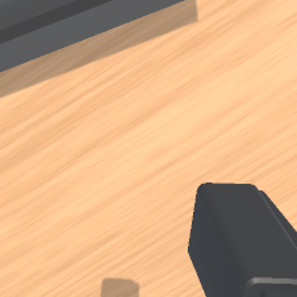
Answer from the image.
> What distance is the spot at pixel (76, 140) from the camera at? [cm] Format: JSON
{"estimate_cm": 21.2}
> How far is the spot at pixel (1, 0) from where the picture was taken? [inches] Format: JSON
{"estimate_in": 7.2}
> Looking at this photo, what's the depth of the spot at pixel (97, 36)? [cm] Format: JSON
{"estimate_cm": 20.0}
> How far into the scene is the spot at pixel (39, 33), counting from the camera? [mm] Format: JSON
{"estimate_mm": 178}
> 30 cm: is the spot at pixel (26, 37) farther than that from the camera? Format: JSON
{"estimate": false}
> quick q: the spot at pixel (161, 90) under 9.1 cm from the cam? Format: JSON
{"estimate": false}
